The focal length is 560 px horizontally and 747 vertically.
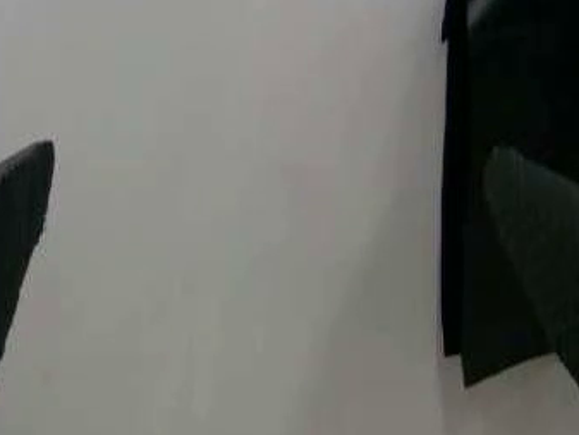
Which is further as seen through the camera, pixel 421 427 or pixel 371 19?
pixel 421 427

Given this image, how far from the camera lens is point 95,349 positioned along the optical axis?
0.54 m

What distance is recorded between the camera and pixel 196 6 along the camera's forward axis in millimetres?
463

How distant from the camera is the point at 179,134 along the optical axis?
0.49 m

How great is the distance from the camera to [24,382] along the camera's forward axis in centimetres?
53.7

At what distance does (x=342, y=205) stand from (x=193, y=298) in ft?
0.51

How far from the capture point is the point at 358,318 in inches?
21.76

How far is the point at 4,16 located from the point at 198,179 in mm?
201

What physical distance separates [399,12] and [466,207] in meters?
0.14

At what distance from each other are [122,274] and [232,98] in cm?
16.4

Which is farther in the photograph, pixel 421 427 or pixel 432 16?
pixel 421 427

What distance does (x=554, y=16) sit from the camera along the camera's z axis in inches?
18.31

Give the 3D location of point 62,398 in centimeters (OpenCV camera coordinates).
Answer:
(-22.9, 13.7, 54.6)

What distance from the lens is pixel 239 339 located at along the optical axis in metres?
0.55

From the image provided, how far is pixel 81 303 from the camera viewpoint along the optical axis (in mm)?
521

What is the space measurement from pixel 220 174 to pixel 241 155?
2.3 cm

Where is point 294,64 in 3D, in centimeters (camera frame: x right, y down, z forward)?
(0.4, -10.0, 48.4)

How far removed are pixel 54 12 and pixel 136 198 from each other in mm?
143

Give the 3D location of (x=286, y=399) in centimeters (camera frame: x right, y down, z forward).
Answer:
(-0.5, 13.6, 56.8)

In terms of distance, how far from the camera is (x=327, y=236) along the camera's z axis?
528 mm
